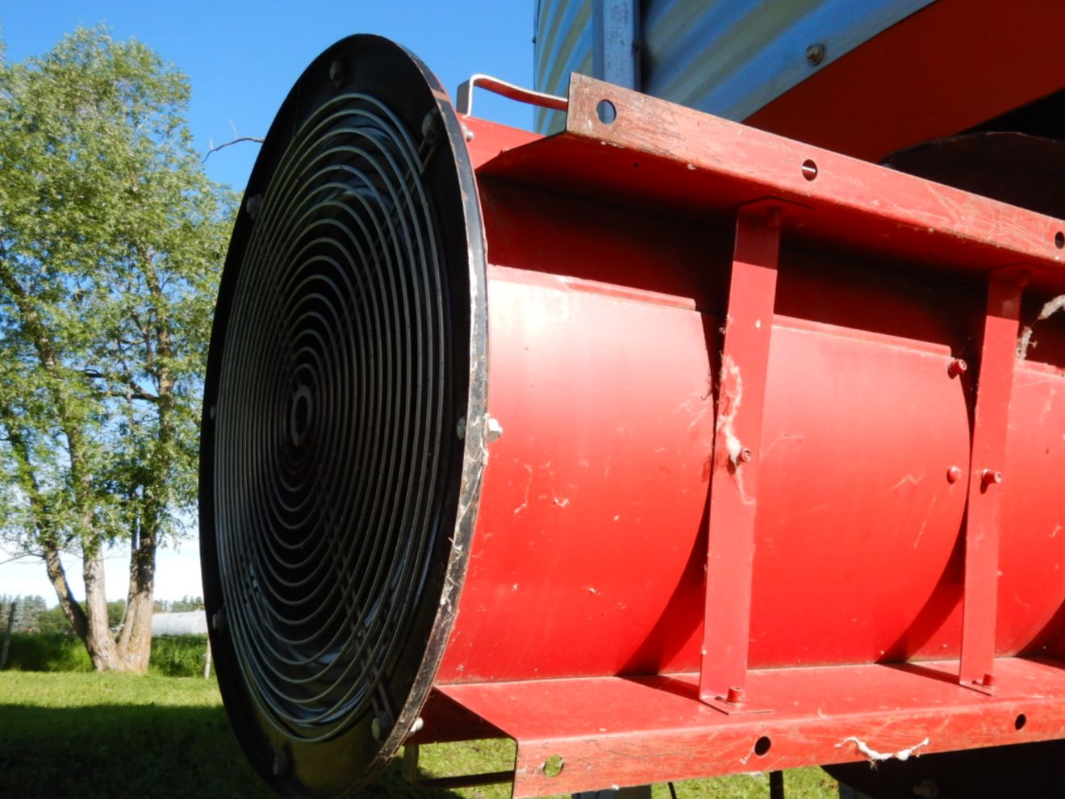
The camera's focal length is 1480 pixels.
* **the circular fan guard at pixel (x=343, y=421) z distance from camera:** 1.00 m.
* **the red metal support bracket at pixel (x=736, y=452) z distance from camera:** 0.96 m.
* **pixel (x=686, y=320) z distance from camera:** 0.98 m.
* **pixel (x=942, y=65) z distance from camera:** 1.18 m.
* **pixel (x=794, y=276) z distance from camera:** 1.03 m.
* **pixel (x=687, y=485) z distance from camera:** 0.96 m.
